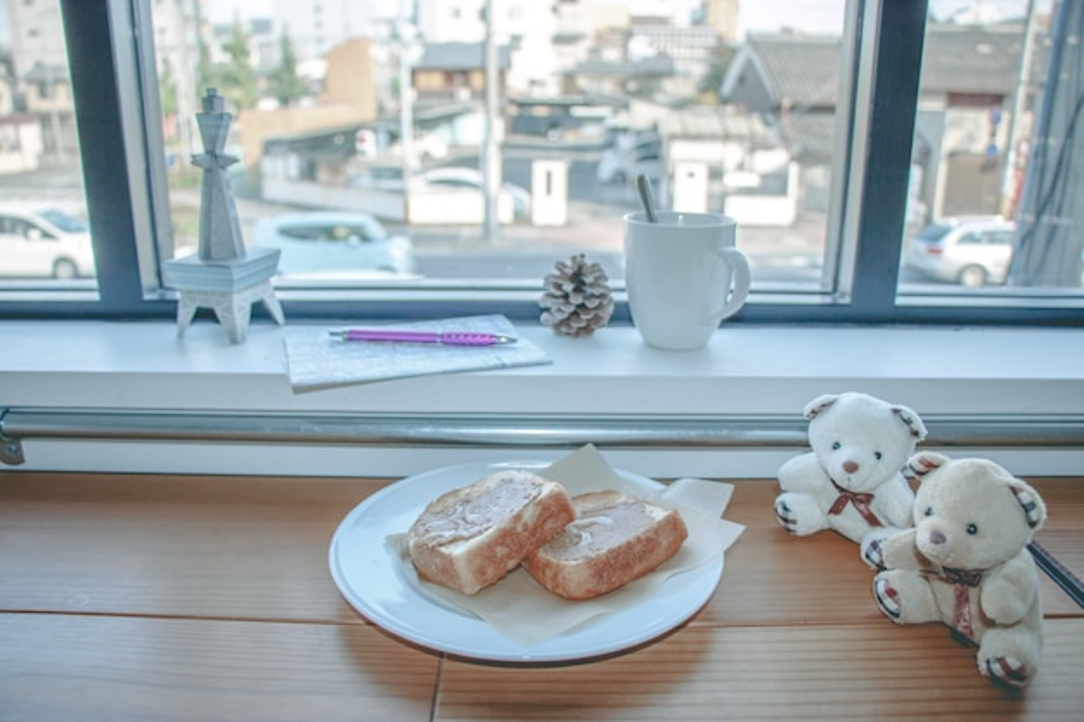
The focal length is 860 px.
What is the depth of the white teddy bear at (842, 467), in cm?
72.8
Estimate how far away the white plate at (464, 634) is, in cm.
60.4
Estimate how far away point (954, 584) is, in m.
0.605
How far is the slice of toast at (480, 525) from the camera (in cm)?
64.8
